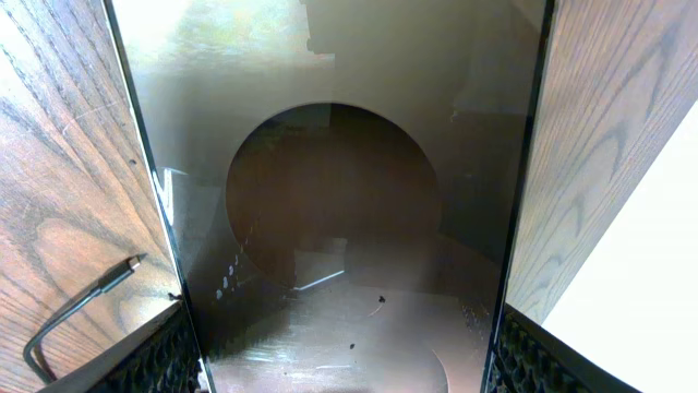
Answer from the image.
**between the spot at (x=86, y=217) and the spot at (x=283, y=177) which is further from camera**
The spot at (x=86, y=217)

**Which one is more distant from the lens: the spot at (x=673, y=106) or the spot at (x=251, y=118)?**
The spot at (x=673, y=106)

**depth check: the spot at (x=484, y=324) vs the spot at (x=93, y=292), which is farther**
The spot at (x=93, y=292)

**Estimate the camera's range to the spot at (x=567, y=225). Use meters. No need to be exact.**
Around 0.48 m

